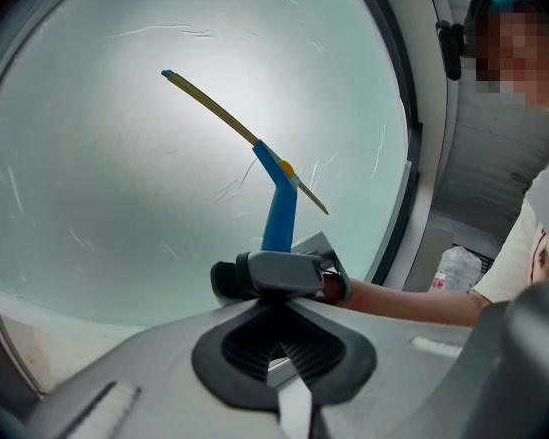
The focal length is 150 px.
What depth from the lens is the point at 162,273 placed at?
156 millimetres

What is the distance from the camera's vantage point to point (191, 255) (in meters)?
0.18

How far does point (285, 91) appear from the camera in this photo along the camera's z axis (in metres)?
0.19

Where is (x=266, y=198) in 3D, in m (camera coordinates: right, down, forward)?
(-0.012, -0.032, 0.226)

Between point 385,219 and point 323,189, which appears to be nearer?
point 323,189

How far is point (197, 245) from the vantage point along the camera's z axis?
0.582 ft

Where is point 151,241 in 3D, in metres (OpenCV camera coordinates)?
(-0.138, 0.024, 0.140)

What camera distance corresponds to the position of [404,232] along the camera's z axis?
1632mm

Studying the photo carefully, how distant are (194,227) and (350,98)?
43.9 cm

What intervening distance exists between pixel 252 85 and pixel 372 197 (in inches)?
23.91

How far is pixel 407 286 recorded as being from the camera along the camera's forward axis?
1411mm

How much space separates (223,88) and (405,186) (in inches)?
58.43

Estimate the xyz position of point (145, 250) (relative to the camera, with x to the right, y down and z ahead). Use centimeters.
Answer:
(-14.5, 3.4, 13.7)

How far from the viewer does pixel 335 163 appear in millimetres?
317

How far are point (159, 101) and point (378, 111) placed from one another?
65.3cm

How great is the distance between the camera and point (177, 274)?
16.9 cm

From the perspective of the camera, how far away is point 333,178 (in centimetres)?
32.7

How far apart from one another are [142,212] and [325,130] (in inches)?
12.74

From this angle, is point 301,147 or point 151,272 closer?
point 151,272

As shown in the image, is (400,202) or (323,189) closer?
(323,189)

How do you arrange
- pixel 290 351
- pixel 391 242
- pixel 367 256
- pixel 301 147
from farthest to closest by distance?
1. pixel 391 242
2. pixel 367 256
3. pixel 301 147
4. pixel 290 351

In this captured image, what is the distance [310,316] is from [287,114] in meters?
0.25

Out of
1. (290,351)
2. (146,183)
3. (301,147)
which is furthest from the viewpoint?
(301,147)
